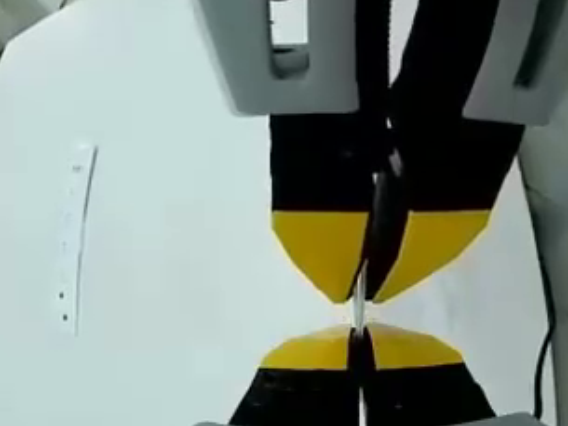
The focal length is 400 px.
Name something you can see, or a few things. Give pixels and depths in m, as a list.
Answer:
- worktop (120, 309): 0.470 m

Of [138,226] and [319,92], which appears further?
[138,226]

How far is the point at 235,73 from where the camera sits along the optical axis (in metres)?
0.06

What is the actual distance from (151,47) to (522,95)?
2.132ft

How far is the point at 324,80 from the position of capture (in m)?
0.06

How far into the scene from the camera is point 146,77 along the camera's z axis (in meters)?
0.58

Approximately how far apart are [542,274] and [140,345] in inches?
17.88

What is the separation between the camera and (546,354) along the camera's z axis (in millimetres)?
287

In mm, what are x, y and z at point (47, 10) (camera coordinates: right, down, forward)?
(-1914, -1408, 2352)

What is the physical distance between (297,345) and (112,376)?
1.509 feet

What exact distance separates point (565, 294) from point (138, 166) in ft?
1.75

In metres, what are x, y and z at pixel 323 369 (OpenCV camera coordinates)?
(0.008, 0.036, 0.086)

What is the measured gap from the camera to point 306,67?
0.06 m

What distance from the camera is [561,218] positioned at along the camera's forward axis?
0.31 meters

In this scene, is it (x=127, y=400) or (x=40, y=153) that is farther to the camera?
(x=40, y=153)

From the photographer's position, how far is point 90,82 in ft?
2.09

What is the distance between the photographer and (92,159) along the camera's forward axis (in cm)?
56.9

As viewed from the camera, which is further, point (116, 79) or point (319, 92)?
point (116, 79)
